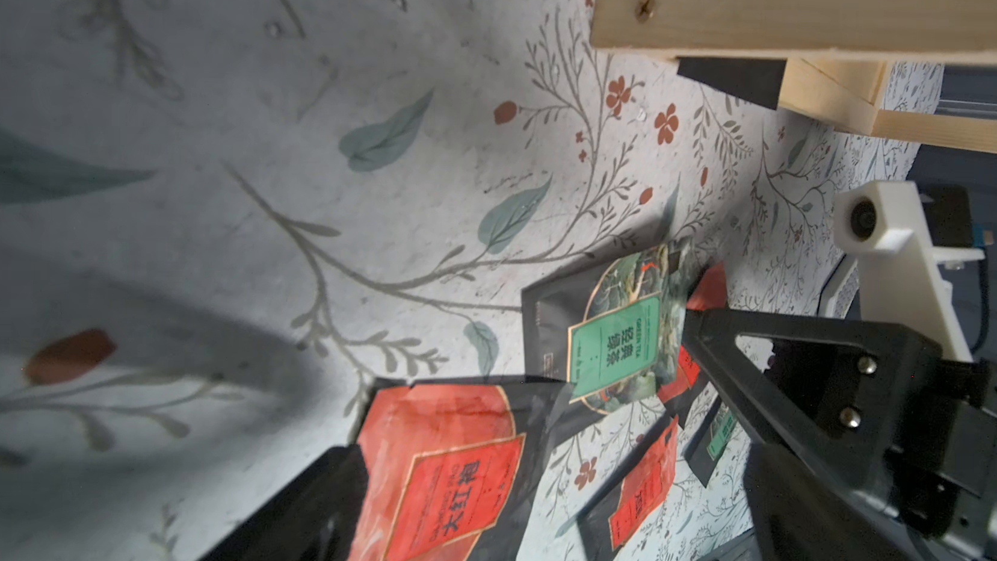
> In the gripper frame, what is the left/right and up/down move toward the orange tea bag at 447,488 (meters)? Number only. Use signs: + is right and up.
(-0.036, -0.050)
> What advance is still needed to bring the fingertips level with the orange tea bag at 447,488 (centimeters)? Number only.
2.7
